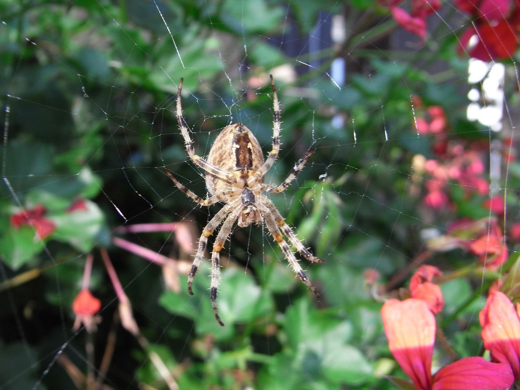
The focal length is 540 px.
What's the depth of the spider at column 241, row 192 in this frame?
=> 7.8 cm
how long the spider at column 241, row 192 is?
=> 3.4 cm
